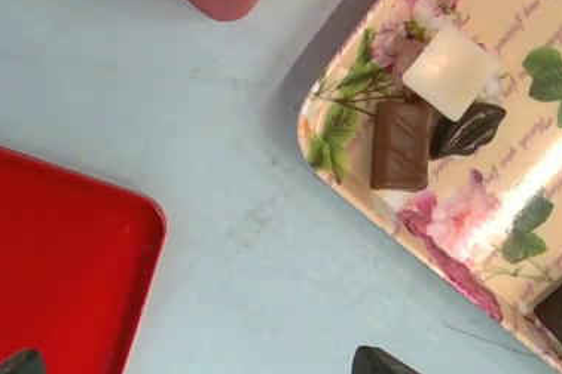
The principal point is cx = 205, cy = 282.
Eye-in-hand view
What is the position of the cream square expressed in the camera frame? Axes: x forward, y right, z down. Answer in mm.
(241, 94, -81)
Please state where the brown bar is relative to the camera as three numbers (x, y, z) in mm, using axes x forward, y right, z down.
(249, 76, -54)
